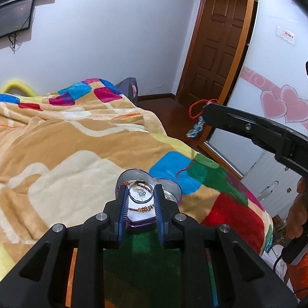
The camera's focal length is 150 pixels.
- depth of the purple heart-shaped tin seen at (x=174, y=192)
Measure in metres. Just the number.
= 0.215
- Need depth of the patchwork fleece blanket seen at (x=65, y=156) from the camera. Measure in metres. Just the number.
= 0.238
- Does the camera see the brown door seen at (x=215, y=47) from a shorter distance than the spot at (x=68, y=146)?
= No
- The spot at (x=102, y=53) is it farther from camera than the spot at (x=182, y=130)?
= No
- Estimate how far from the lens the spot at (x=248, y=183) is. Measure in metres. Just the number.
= 0.801
